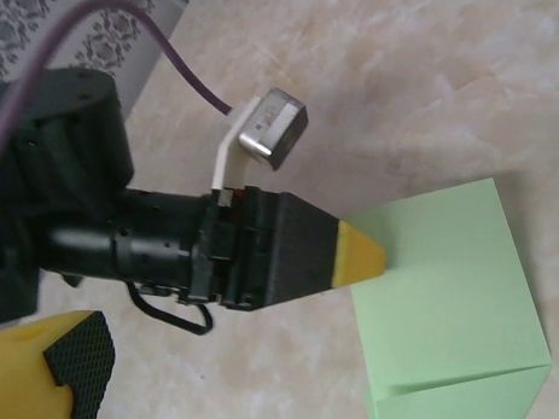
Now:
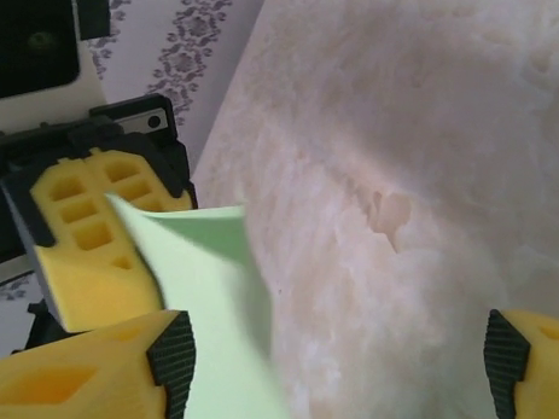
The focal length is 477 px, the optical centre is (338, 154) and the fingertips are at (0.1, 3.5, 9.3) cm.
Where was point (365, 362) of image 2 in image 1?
[315, 376]
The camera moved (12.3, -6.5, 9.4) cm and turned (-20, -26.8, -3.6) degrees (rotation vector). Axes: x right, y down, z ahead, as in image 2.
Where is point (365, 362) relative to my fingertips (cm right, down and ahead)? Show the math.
Match in image 1: (315, 376)
Lens distortion: small
With the camera's turn undone = (315, 376) rotated by (20, 26.8, 3.6) degrees = (535, 208)
Disparity in x = 535 - 365 = 170 px
Pixels from centre = 535 - 338 = 197 px
Depth = (focal length · move right - pixels from centre · move ahead) / disparity = (477 · 12.3 - 197 · 9.4) / 170 = (5867.1 - 1851.8) / 170 = 4015.3 / 170 = 23.6 cm
Right of the camera = (x - centre x) · depth / focal length = (365 - 338) · 23.6 / 477 = 1.3 cm
Down from the camera = (y - centre y) · depth / focal length = (362 - 154) · 23.6 / 477 = 10.3 cm
From the fingertips = (right, down, depth) - fingertips = (1.3, 10.3, 23.6) - (0.1, 3.5, 9.3) = (1.2, 6.8, 14.3) cm
Between the fingers? no
